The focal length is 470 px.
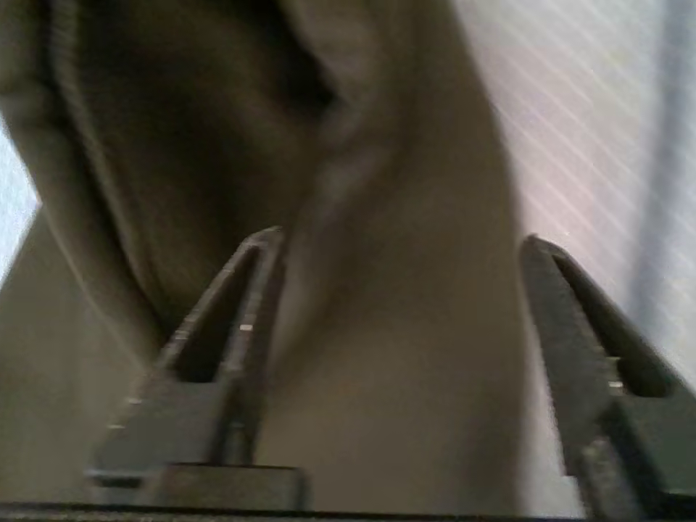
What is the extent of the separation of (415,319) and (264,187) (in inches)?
2.79

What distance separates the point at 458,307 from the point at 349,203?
0.05 metres

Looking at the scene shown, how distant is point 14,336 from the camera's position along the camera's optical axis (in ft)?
0.75

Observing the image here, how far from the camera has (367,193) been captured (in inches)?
6.34

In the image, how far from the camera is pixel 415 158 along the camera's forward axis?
16.1 centimetres

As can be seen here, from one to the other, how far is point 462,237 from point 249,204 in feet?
0.25

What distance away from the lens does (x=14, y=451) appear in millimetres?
230

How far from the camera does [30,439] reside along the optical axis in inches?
9.03

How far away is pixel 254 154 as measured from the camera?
17.0 centimetres

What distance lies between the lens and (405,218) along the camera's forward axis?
0.16m

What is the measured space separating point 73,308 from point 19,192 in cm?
6.1

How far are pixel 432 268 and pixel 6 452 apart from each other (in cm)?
22.4

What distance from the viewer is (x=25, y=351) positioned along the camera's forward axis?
23.0 centimetres

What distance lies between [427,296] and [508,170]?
51 mm

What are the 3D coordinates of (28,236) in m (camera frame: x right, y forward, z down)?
(-0.151, 0.227, -0.011)

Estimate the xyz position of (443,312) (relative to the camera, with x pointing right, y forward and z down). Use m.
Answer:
(0.032, 0.158, 0.018)

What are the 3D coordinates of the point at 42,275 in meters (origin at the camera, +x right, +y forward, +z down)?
(-0.145, 0.228, 0.007)

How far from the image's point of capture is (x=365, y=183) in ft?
0.53
